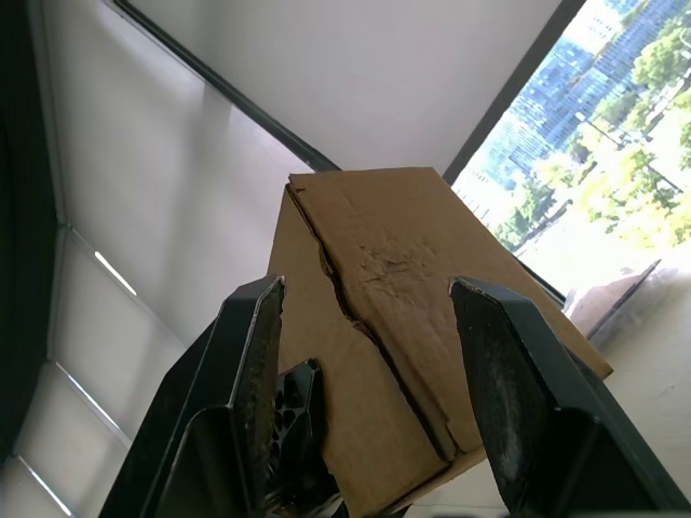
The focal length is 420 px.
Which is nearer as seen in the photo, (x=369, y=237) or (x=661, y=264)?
(x=369, y=237)

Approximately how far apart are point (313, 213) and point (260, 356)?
6.7 centimetres

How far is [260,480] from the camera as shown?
0.071 m

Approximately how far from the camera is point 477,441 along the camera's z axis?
0.288 feet

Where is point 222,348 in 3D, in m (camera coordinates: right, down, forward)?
(-0.020, 0.014, 0.067)

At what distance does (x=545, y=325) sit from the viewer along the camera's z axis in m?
0.072

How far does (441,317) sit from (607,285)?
43.2 cm

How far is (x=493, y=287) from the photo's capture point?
88 millimetres

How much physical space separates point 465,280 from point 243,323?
0.050 meters

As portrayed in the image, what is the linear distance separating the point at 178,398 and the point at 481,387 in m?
0.055

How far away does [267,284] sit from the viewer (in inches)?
3.41

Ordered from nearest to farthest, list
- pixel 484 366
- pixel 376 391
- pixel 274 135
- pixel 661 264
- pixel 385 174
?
pixel 484 366 < pixel 376 391 < pixel 385 174 < pixel 661 264 < pixel 274 135

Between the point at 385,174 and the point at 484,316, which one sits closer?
the point at 484,316

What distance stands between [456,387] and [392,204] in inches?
2.77

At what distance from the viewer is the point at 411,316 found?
112 mm

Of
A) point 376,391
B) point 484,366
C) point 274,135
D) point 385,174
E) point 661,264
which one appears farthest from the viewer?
point 274,135

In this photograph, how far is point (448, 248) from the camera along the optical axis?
0.450 ft

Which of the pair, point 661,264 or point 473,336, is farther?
point 661,264

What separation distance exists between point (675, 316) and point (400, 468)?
15.25 inches

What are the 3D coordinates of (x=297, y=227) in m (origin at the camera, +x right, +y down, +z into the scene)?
(-0.016, -0.011, 0.137)

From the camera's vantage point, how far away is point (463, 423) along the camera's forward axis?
0.297ft

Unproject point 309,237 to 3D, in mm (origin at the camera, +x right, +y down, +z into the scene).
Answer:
(-12, -7, 130)

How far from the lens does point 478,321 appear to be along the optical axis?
0.275ft
